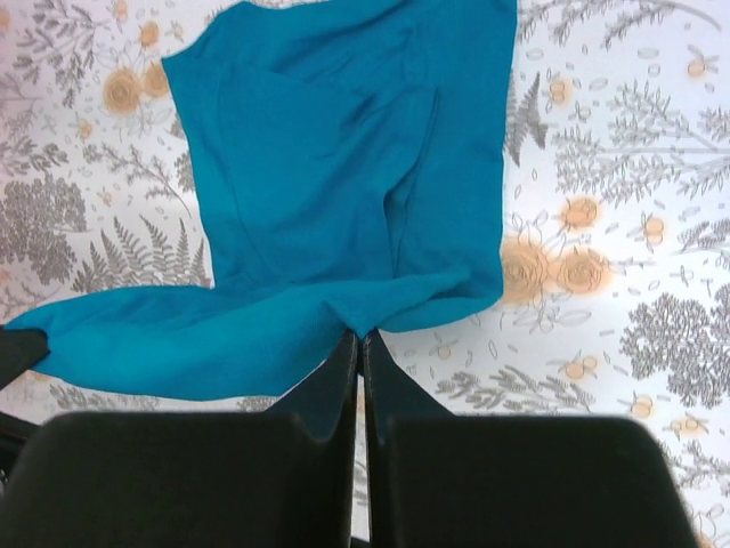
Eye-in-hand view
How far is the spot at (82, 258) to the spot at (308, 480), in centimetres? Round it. Looks like 46 cm.
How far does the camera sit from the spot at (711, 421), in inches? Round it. About 11 in from the camera.
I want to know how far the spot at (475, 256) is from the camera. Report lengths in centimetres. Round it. That's 31 cm.
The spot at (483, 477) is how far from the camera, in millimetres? 31 mm.
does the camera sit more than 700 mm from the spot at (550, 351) no
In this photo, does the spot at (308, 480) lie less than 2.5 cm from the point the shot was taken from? no
